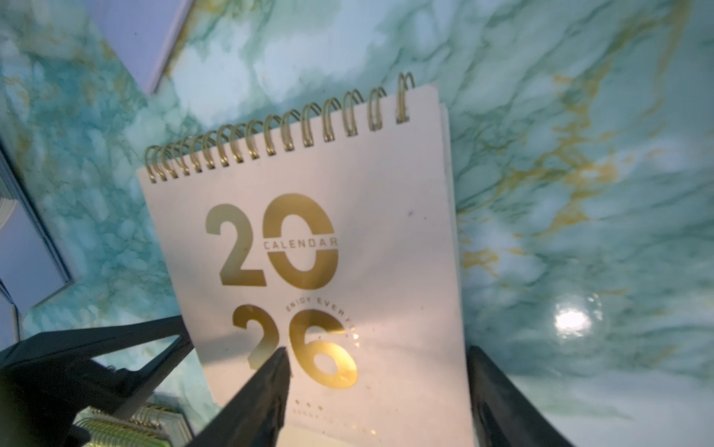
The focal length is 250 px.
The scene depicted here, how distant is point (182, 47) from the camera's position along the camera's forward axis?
111 mm

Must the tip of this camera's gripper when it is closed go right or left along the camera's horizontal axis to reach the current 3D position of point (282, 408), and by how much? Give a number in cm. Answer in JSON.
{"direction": "left", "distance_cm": 3.2}

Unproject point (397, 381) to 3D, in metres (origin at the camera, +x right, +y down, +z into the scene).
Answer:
(0.011, 0.061, 0.100)

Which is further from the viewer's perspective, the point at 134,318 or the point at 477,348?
the point at 134,318

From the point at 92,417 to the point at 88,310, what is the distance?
9.5 centimetres

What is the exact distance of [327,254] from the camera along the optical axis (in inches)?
3.90

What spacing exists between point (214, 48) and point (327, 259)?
0.313 ft

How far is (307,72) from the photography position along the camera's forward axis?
0.303 ft

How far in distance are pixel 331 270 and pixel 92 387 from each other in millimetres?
157

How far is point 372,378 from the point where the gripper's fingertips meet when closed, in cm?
1.5

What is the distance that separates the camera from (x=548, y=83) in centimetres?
6.8

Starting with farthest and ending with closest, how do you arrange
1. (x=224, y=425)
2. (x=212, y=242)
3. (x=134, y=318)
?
(x=134, y=318) → (x=212, y=242) → (x=224, y=425)

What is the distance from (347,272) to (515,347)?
0.065 meters

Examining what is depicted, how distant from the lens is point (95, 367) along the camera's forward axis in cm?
14.2

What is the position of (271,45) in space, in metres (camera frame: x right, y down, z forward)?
(-0.038, -0.062, 0.095)

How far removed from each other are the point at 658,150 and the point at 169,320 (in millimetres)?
230

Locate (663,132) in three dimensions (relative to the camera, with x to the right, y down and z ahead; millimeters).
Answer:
(74, -20, 62)

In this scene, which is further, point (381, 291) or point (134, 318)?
point (134, 318)

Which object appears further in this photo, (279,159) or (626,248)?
(279,159)

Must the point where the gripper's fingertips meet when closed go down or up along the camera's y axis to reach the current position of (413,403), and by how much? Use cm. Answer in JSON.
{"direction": "down", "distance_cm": 1.8}

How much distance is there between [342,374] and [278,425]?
31 mm

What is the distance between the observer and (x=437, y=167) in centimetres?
7.8

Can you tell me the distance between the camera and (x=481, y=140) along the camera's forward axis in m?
0.077

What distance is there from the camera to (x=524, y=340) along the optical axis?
86 mm

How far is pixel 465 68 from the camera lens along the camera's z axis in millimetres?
75

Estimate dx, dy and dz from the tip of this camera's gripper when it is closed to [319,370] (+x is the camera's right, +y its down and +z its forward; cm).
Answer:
(-2.4, 1.5, 2.0)

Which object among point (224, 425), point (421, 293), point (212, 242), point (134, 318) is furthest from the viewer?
point (134, 318)
